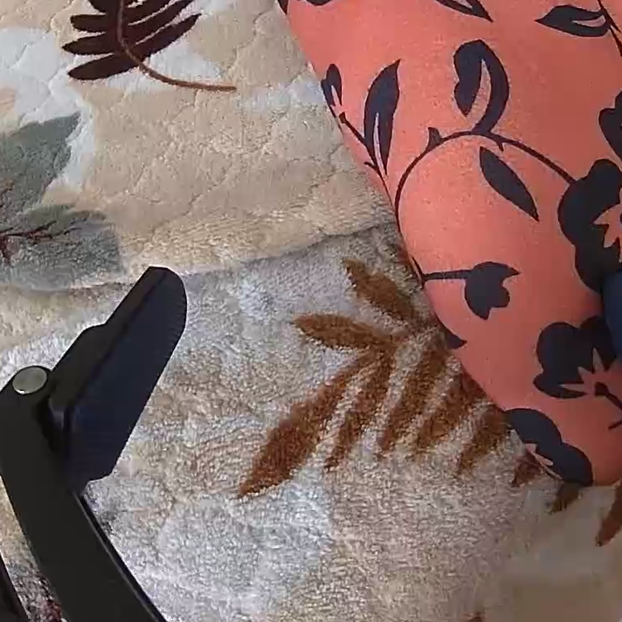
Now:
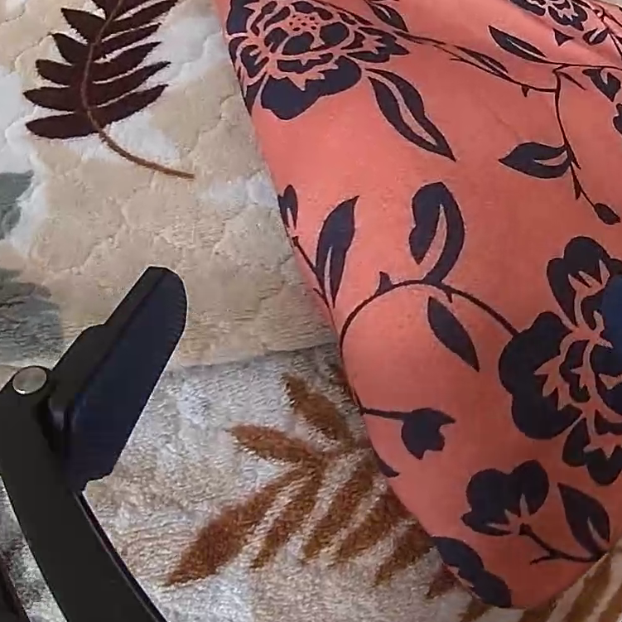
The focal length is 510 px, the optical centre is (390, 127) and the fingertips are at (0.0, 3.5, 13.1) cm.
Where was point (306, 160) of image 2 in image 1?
[344, 39]
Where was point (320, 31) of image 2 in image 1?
out of view
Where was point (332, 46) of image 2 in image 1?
out of view
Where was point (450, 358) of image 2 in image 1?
[507, 207]
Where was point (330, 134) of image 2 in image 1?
[365, 11]
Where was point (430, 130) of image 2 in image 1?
out of view
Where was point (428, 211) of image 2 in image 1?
[470, 67]
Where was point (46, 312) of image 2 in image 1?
[102, 229]
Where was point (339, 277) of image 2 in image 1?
[388, 141]
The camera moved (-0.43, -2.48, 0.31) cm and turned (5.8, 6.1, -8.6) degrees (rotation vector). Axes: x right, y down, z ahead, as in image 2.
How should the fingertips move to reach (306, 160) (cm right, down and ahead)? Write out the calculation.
Same point in image 1: (344, 39)
Lens distortion: small
Without the rotation = (344, 39) rotated by (-5.8, -6.1, 8.6) degrees = (300, 80)
Parallax in y = 80 - 160 = -80 px
Pixels from centre = 80 - 127 = -47 px
Depth = (focal length × move down - pixels from centre × move ahead) / parallax = (510 × (-2.48) - (-47) × 0.31) / (-80) = (-1264.8 - (-14.57)) / (-80) = -1250.23 / (-80) = 15.6 cm
Right of the camera = (x - centre x) × depth / focal length = (306 - 390) × 15.6 / 510 = -2.6 cm
Down from the camera = (y - centre y) × depth / focal length = (160 - 127) × 15.6 / 510 = 1.0 cm
Offset = (right, down, depth) - fingertips = (-2.6, 1.0, 15.6) - (0.0, 3.5, 13.1) = (-2.6, -2.5, 2.5) cm
Between the fingers? no
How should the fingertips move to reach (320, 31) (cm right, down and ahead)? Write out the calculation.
Same point in image 1: out of view, so can't triangulate
Depth by eye ≈ 18.1 cm
Right of the camera = (x - centre x) × depth / focal length = (320 - 390) × 18.1 / 510 = -2.5 cm
Down from the camera = (y - centre y) × depth / focal length = (31 - 127) × 18.1 / 510 = -3.4 cm
Offset = (right, down, depth) - fingertips = (-2.5, -3.4, 18.1) - (0.0, 3.5, 13.1) = (-2.5, -6.9, 5.0) cm
Between the fingers? no
